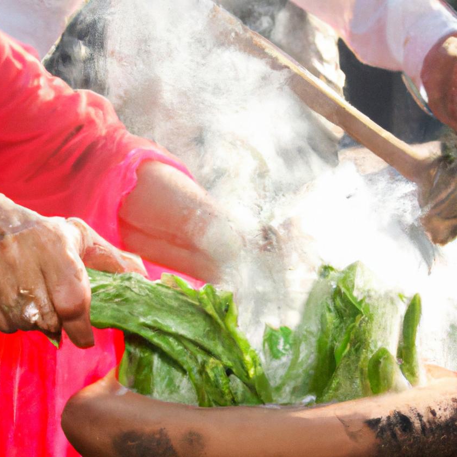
Question: Please verify whether the lens is less than 810 mm from the wooden paddle handle. True or false?
Answer: false

Question: Estimate how far from the lens pixel (58, 392) is.
Answer: It's 1007 mm away.

Question: Does pixel (395, 31) fall at a range of less than 2000 mm from the camera? True or false?
Answer: true

Question: In this image, is pixel (151, 155) over 600 mm away from the camera? True or false?
Answer: true

Question: If you stretched a string from pixel (151, 155) straight to the wooden paddle handle located at (334, 105), how long would it be?
Answer: That's roughly 207 mm.

